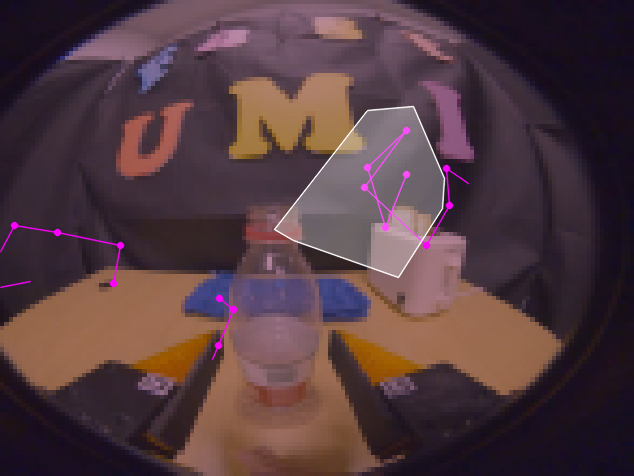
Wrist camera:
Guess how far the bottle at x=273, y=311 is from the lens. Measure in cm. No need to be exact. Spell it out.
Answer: eleven centimetres
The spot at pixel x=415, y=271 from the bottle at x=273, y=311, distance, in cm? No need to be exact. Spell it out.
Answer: thirty-one centimetres
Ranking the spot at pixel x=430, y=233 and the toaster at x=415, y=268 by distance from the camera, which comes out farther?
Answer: the spot at pixel x=430, y=233
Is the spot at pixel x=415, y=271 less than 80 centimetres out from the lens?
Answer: yes
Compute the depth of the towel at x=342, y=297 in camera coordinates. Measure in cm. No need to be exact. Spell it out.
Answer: thirty-nine centimetres
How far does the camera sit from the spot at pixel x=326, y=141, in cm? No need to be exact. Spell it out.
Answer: forty-eight centimetres
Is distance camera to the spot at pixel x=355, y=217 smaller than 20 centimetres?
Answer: no
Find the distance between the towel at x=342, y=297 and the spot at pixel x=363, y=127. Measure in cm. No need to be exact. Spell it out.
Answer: forty-seven centimetres
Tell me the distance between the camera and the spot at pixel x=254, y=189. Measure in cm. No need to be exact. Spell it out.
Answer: fifty-one centimetres
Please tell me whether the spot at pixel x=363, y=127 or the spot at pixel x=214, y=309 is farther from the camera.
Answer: the spot at pixel x=363, y=127
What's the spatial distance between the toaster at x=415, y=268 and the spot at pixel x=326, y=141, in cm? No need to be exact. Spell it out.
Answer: thirty-nine centimetres
